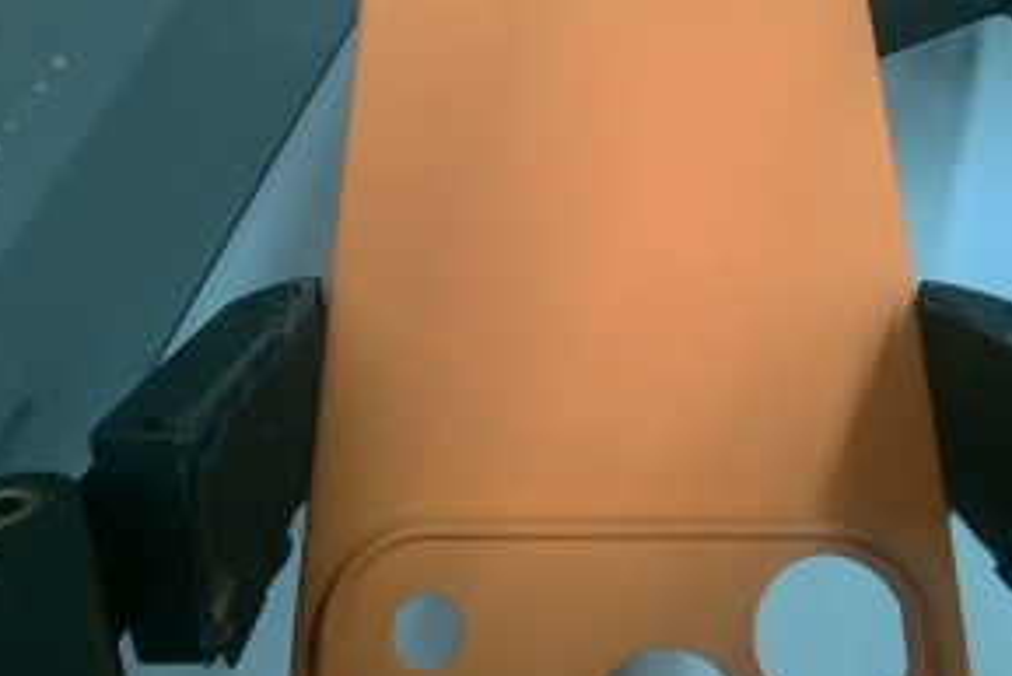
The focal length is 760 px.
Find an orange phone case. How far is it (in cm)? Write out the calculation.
Location: (625, 425)
Endpoints: (335, 277), (909, 273)
Size in pixels = √((909 - 335)² + (277 - 273)²) = 574 px
True size ≈ 6.6 cm
Distance = focal length × true size / size in pixels = 760 × 6.6 / 574 = 8.7 cm
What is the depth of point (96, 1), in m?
0.183
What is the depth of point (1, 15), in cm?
18.0
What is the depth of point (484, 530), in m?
0.077
